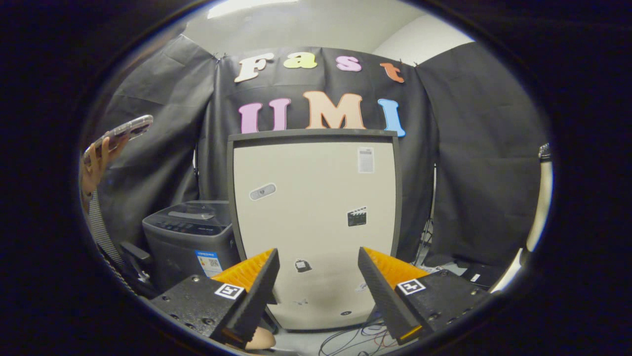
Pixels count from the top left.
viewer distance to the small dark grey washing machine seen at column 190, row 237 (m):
0.289
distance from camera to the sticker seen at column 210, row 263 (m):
0.298
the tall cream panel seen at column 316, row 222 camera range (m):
0.311
